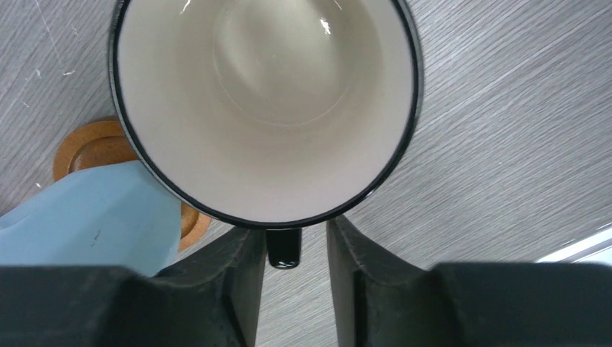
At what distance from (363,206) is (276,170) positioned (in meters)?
0.128

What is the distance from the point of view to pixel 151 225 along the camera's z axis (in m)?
0.167

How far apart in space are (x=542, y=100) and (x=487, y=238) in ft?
0.355

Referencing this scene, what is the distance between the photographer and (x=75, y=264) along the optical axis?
4.90 inches

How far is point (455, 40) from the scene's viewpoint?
0.173 metres

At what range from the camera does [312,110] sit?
16.7 cm

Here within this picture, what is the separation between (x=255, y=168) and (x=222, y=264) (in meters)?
0.045

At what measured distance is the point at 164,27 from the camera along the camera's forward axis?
9.9cm

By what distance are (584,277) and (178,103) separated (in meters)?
0.114

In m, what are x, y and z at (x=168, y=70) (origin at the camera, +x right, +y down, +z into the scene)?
(-0.046, -0.037, 0.106)

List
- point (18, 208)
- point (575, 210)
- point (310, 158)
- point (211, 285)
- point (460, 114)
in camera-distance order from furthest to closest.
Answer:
point (575, 210) → point (460, 114) → point (18, 208) → point (310, 158) → point (211, 285)

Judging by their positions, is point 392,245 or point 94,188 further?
point 392,245

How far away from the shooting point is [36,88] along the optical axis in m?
0.192

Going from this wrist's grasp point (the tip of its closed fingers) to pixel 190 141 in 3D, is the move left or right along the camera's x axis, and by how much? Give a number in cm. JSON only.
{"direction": "left", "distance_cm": 3.6}

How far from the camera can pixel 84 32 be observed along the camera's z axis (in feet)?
0.576

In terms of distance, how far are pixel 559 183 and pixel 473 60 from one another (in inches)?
4.54

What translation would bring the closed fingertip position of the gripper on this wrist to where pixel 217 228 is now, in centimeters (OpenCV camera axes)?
(-6.3, 2.2, 9.3)

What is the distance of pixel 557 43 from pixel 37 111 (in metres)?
0.317

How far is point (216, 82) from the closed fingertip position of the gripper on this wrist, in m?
0.075

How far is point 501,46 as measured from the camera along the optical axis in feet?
0.572

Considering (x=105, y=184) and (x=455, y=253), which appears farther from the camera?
(x=455, y=253)

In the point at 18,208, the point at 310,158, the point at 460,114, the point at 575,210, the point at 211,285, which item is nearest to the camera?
the point at 211,285

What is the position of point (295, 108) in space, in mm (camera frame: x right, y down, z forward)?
(-4, -37, 168)

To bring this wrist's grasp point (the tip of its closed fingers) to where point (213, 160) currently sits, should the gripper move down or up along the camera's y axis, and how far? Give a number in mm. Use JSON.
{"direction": "up", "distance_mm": 24}

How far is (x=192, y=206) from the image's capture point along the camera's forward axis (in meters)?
0.101

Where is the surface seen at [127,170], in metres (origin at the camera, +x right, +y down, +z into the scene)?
(-0.101, -0.004, 0.180)

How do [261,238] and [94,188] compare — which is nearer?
[261,238]
